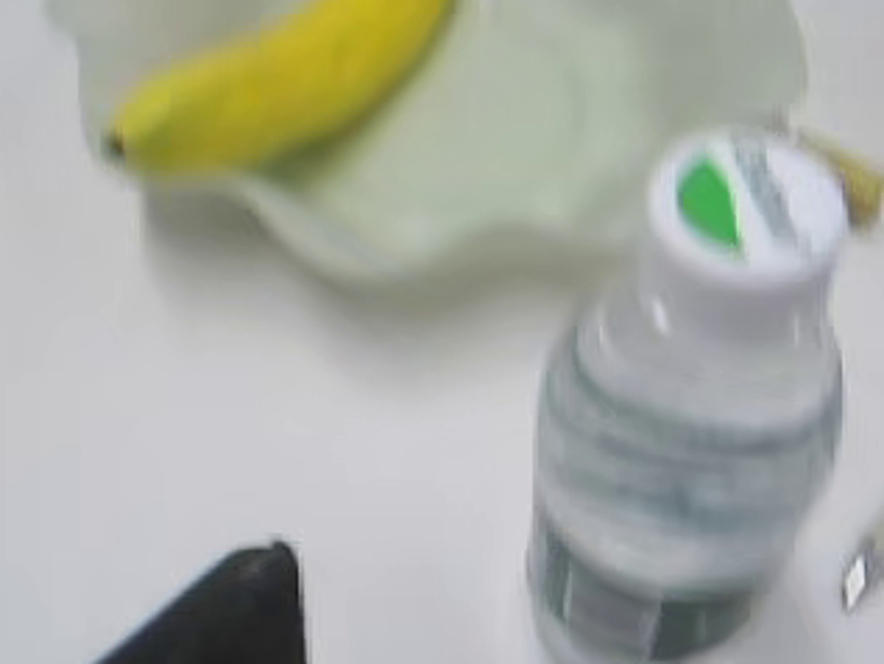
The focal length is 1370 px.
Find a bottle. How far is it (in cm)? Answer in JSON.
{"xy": [687, 417], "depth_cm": 22.9}
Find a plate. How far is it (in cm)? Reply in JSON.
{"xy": [626, 20], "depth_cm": 46.2}
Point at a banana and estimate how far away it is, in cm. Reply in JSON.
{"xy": [285, 87], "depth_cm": 38.3}
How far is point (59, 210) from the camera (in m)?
0.409
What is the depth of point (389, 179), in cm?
42.3
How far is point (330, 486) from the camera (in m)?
0.361
